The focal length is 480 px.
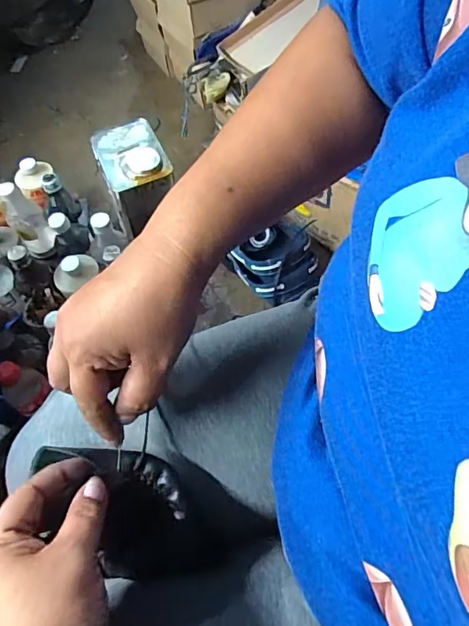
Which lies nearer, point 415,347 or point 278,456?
point 415,347

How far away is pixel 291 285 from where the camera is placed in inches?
32.33

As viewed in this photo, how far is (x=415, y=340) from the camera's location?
0.573 feet

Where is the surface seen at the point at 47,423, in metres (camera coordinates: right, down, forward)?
(-0.141, 0.080, 0.365)

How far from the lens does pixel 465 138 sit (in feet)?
0.519

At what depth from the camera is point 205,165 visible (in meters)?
0.279

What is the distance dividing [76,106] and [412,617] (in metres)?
1.271

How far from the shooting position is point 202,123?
1.101m

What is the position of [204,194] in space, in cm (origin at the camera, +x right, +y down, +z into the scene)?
(-1.8, -7.0, 26.9)

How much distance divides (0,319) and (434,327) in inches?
28.93

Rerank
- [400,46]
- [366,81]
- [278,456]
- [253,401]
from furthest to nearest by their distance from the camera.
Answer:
[253,401] > [278,456] > [366,81] > [400,46]

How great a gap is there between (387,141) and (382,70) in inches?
3.57

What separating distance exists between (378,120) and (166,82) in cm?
110.5

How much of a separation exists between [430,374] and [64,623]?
19.0 cm

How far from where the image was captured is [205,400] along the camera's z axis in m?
0.349

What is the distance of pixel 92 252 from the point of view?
81.3 cm

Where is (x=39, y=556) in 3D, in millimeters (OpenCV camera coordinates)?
(-97, 119, 249)

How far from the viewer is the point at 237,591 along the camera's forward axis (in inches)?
12.74

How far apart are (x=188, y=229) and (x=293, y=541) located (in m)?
0.186

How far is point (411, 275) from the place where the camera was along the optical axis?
0.175 meters

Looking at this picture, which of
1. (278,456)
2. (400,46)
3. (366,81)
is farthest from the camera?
(278,456)

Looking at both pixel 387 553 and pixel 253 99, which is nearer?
pixel 387 553

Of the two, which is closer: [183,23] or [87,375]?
[87,375]
